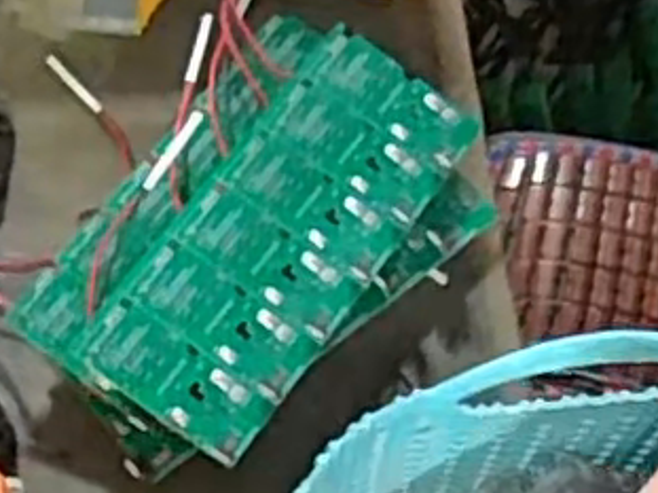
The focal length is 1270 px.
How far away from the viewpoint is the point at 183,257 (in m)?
0.53

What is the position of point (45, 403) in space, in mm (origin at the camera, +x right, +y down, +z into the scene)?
(-124, 68, 550)

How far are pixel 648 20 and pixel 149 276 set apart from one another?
953 millimetres

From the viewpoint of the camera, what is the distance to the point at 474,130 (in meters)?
0.58

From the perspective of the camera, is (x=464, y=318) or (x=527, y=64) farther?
(x=527, y=64)

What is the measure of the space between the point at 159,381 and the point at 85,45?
0.637ft

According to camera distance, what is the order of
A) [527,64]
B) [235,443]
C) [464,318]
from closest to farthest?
[235,443] → [464,318] → [527,64]

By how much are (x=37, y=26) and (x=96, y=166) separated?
0.08m

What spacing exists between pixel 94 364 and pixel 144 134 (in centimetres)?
14.0

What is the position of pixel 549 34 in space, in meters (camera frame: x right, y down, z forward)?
(0.266, -0.254, 1.567)

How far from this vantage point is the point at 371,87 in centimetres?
58.0

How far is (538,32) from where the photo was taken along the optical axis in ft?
5.12

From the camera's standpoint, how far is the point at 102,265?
543mm

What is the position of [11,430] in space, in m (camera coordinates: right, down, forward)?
(-0.136, 0.079, 0.540)

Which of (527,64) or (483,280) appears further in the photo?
(527,64)

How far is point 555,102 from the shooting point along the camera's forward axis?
1440mm

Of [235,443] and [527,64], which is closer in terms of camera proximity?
[235,443]

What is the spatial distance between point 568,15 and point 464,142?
1.05 m

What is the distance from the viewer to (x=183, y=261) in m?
0.53

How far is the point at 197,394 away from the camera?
51.4 centimetres

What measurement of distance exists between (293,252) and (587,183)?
0.43m

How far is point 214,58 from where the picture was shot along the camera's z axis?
585 mm

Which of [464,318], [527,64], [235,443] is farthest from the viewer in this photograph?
[527,64]
